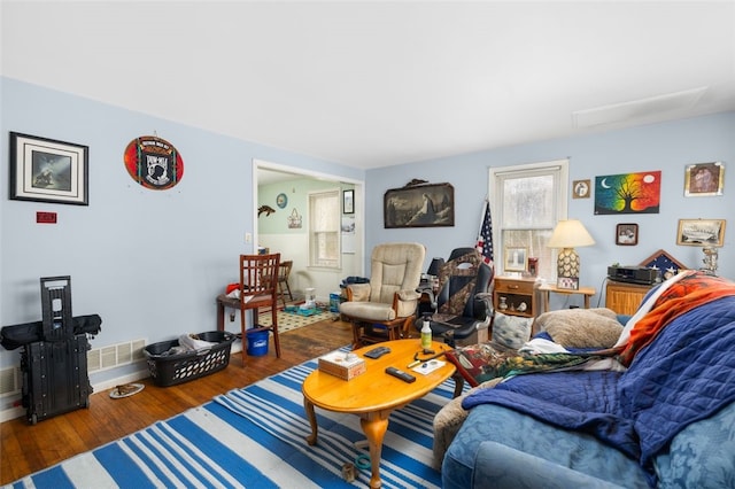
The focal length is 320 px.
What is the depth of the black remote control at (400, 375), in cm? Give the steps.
Edges: (385, 368), (414, 381)
True size across the view ≈ 18.4 cm
Size in pixels = √((414 - 385)² + (381 - 368)²) = 32 px
Depth = focal length · true size / size in pixels = 320 · 18.4 / 32 = 184.0 cm
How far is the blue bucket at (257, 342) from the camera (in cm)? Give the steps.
Edges: (257, 328), (257, 356)
True size across the view ≈ 29.1 cm
Size in pixels = 356 - 328 = 28 px
Depth = focal length · true size / size in pixels = 320 · 29.1 / 28 = 332.6 cm
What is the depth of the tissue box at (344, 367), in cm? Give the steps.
Edges: (318, 362), (366, 368)
True size across the view ≈ 28.8 cm
Size in pixels = √((366 - 318)² + (368 - 362)²) = 48 px
Depth = focal length · true size / size in pixels = 320 · 28.8 / 48 = 192.0 cm
